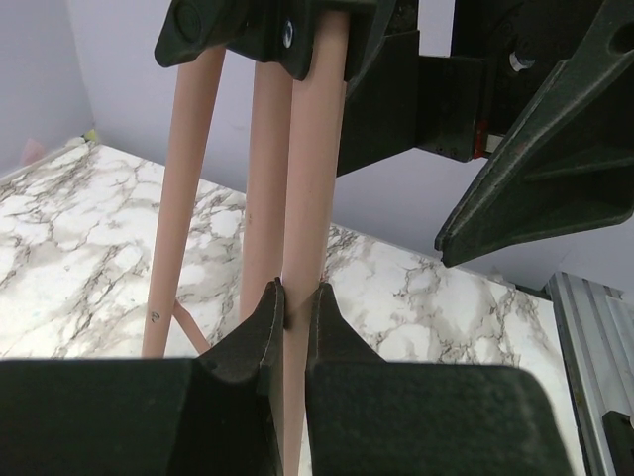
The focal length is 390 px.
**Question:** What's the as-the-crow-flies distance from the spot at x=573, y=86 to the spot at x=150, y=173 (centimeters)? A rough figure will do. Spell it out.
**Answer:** Fifty-five centimetres.

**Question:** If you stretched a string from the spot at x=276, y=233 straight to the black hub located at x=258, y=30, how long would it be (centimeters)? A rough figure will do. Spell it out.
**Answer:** Eight centimetres.

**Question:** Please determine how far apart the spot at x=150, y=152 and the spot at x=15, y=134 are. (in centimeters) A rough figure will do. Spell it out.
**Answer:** Seventeen centimetres.

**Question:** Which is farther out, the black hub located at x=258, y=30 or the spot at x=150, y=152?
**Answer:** The spot at x=150, y=152.

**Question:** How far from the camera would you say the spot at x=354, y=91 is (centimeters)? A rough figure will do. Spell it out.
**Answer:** Eighteen centimetres.

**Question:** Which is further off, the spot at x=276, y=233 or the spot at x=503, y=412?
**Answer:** The spot at x=276, y=233.

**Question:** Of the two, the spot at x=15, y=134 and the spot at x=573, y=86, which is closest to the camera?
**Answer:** The spot at x=573, y=86.

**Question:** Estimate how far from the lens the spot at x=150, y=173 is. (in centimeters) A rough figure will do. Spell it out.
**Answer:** Fifty-six centimetres.

